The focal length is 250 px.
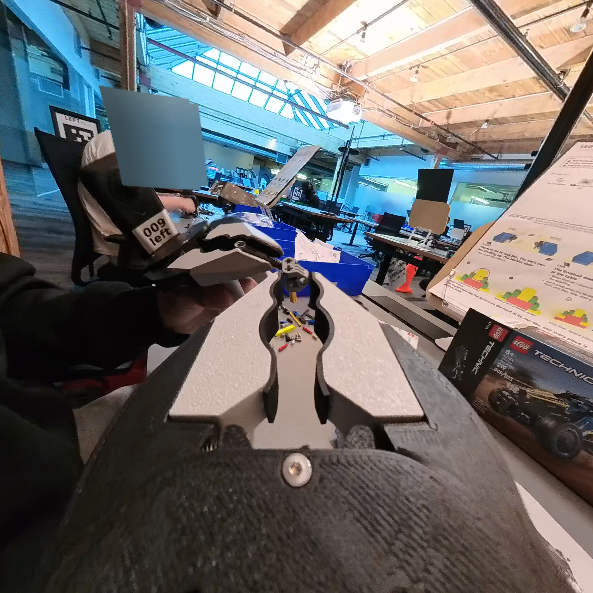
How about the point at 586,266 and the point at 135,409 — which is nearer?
the point at 135,409

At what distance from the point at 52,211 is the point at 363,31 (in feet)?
16.957

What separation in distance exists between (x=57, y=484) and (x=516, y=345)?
19.69 inches

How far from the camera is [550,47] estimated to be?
3297 mm

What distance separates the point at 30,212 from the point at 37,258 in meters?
1.782

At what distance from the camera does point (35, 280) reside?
0.289m

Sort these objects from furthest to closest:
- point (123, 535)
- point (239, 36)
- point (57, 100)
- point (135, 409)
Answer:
point (57, 100) → point (239, 36) → point (135, 409) → point (123, 535)

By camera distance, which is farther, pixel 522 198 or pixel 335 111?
pixel 335 111

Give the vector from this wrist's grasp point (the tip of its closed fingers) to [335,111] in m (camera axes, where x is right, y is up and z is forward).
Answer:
(0.776, 3.621, 4.749)

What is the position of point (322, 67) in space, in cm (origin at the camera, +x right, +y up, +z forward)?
(51.2, 443.7, 482.0)

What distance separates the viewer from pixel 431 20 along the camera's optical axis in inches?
131.10

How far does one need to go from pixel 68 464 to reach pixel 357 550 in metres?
0.244

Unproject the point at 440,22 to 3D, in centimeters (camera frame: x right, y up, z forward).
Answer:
(190.5, 363.2, 329.6)

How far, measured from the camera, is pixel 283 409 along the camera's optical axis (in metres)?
0.308

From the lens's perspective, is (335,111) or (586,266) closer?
(586,266)

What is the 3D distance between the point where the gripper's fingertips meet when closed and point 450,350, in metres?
0.396

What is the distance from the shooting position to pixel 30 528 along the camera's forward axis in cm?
15.0

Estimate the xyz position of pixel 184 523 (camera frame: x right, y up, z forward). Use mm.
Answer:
(-19, -39, 43)

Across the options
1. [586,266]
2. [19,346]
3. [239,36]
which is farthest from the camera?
[239,36]

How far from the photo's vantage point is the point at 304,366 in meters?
0.395

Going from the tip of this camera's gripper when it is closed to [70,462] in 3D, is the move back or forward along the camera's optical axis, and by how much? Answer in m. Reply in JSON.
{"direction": "forward", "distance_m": 0.035}

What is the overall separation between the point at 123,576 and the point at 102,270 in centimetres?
153.8

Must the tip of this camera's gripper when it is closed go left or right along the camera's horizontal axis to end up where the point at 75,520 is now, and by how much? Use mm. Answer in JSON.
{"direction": "left", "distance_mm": 41}

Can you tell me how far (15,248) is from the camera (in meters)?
0.659

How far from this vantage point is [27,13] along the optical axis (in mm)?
3525

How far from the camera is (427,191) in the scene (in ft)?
6.472

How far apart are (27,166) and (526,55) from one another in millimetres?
6946
